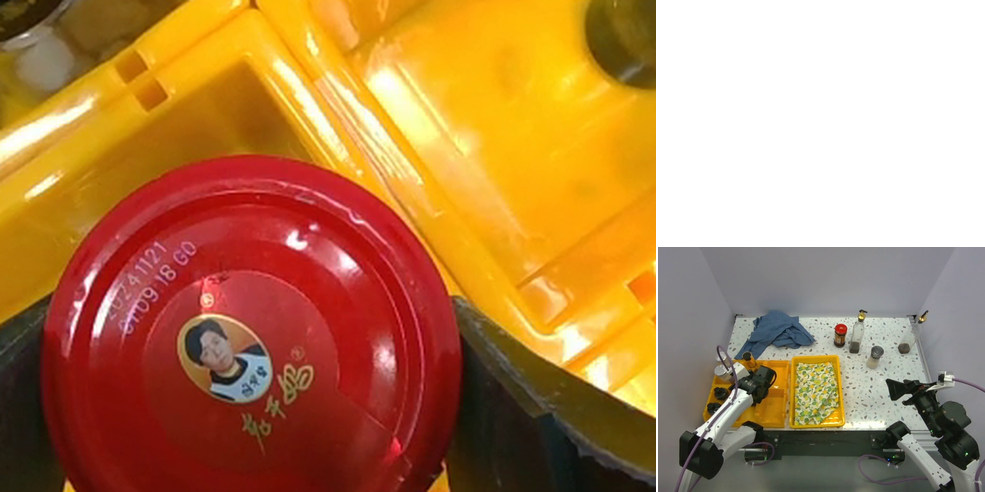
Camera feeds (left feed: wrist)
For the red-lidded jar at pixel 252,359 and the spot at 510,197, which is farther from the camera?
the spot at 510,197
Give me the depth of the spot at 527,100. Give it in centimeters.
25.6 centimeters
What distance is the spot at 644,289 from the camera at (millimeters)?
178 millimeters
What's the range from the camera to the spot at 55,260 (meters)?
0.229 meters
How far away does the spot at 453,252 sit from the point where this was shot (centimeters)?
17.9 centimeters
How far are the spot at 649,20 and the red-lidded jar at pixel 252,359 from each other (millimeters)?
169 millimeters
